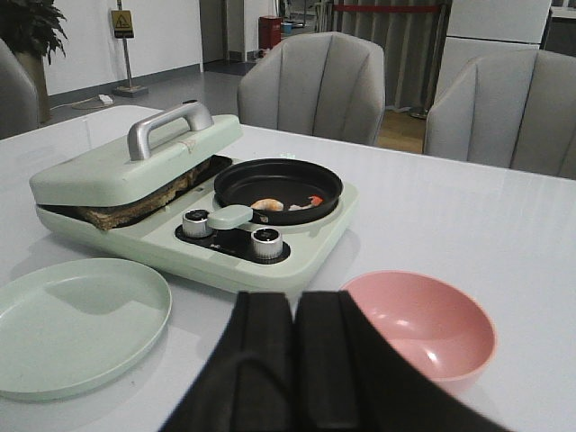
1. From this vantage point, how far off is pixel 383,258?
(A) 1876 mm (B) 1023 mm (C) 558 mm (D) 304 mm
C
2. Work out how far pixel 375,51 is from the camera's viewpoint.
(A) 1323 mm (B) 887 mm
A
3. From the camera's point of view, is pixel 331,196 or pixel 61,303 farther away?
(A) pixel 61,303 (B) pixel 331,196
B
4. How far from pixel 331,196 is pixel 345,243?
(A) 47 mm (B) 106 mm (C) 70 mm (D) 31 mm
C
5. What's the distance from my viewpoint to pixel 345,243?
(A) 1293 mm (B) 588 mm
B
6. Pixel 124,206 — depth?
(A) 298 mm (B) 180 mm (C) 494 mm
C
